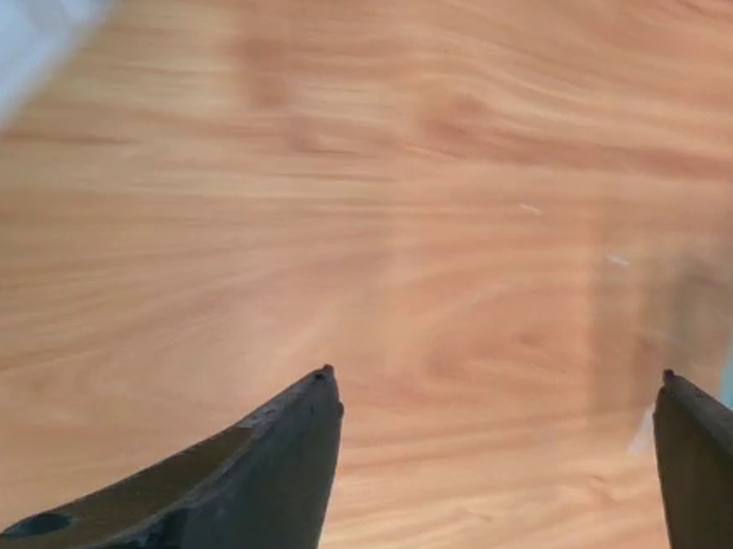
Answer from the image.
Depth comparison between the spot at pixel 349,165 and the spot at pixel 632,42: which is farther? the spot at pixel 632,42
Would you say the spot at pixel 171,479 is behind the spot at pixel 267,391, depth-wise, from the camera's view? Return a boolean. false
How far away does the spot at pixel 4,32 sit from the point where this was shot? 20.8 centimeters
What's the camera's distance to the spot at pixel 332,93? 29.4 centimeters
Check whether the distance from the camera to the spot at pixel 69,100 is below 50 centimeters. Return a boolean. true
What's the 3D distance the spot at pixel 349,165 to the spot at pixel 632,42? 17.3 centimeters
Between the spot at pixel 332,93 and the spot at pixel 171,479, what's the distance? 22.2 centimeters
